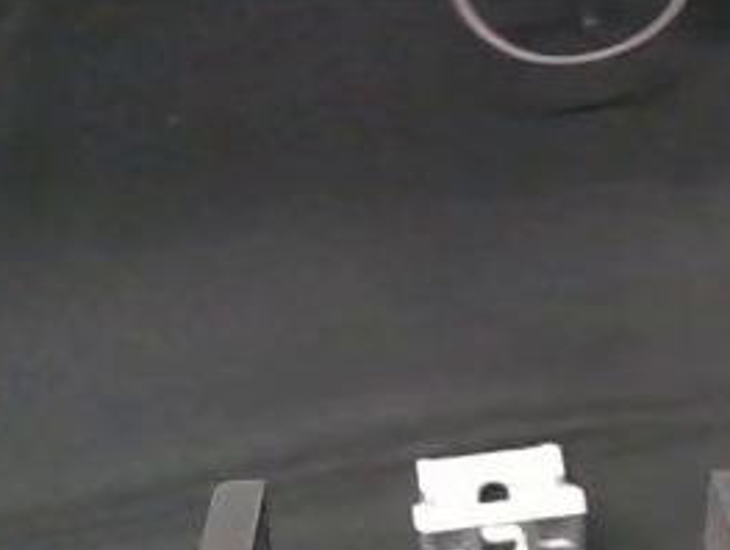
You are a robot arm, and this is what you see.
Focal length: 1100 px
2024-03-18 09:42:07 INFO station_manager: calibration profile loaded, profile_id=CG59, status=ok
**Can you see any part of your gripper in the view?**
Yes, the tips of the gripper's fingers show at the bottom edge.

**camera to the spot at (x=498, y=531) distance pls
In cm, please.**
Approx. 23.5 cm.

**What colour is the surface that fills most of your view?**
Dark grey

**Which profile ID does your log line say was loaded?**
CG59

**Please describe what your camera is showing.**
A dark, cloth-like surface with part of a thin, pale, curved rim at the top, and a bright white notched piece with a small dark hole between two grey gripper fingers at the bottom.

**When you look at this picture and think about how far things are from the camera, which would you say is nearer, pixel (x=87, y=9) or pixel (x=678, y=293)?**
Pixel (x=678, y=293).

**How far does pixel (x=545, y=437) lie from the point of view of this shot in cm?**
Approx. 29.5 cm.

